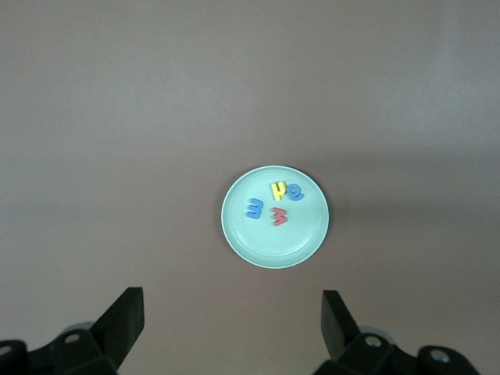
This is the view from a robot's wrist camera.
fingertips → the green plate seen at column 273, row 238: 16.9 in
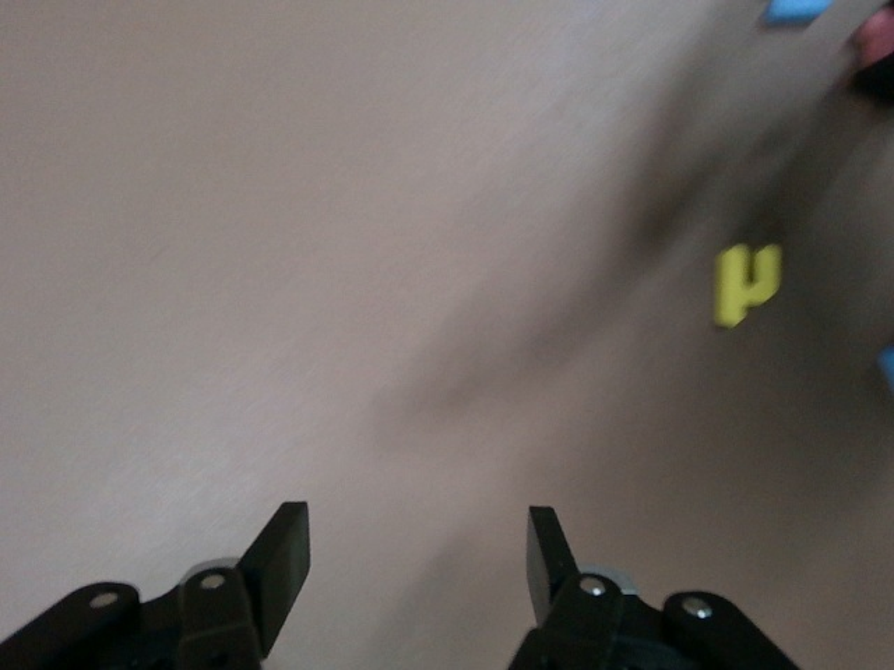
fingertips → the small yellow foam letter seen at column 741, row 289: 7.0 in
